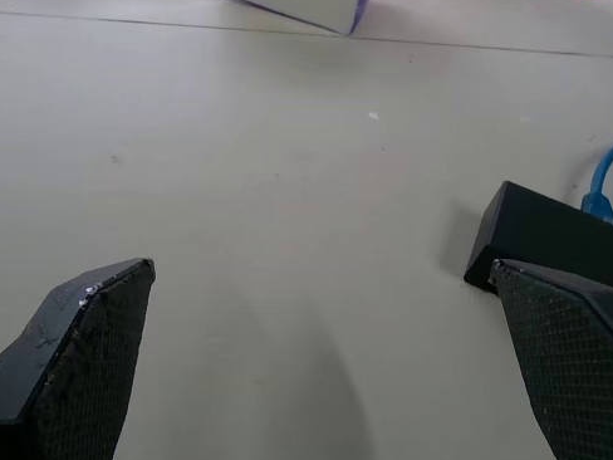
Where along the depth axis is the spot at pixel (x=298, y=390), counting from the camera? Measure in cm. Roughly is fine.
approx. 13 centimetres
How far into the scene is the spot at pixel (x=593, y=326), counting from the camera? Measure in cm. Roughly is fine.
approx. 7 centimetres
The spot at pixel (x=411, y=74) and the spot at pixel (x=246, y=288): which of them is farther from the lens?
the spot at pixel (x=411, y=74)
